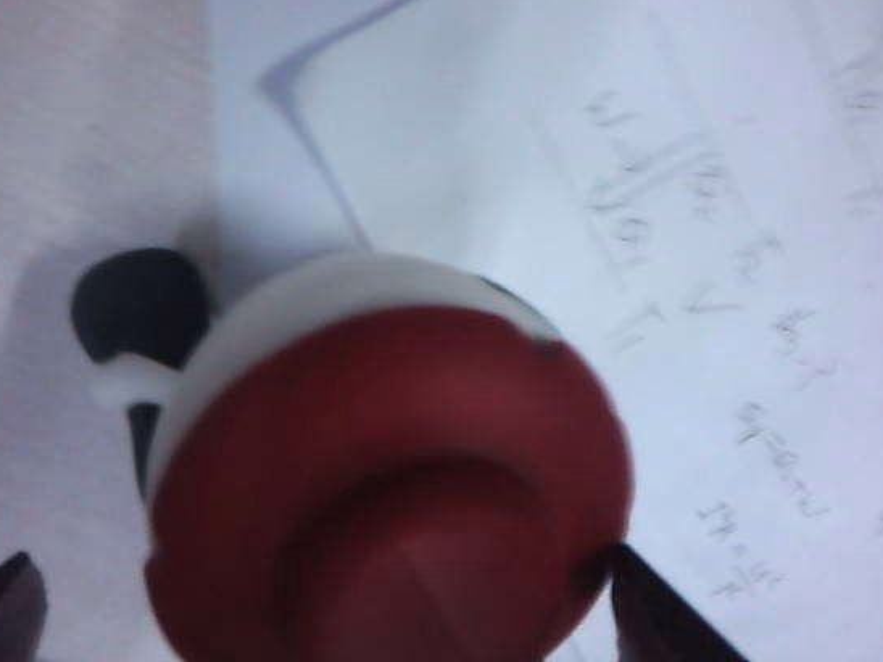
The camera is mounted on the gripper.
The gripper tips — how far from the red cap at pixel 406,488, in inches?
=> About 0.9 in from the red cap at pixel 406,488.
